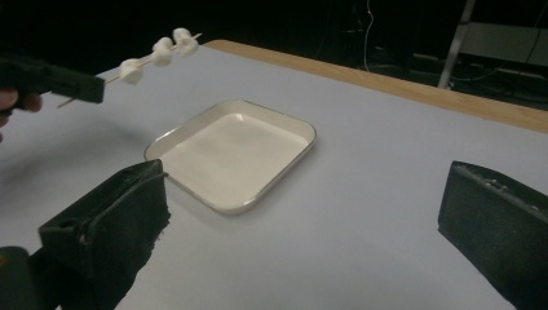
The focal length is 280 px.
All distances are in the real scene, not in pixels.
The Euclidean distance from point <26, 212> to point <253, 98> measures 11.4 in.
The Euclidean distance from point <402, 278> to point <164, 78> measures 18.4 in.
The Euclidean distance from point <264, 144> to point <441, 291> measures 8.4 in.
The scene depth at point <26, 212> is 10.7 in.
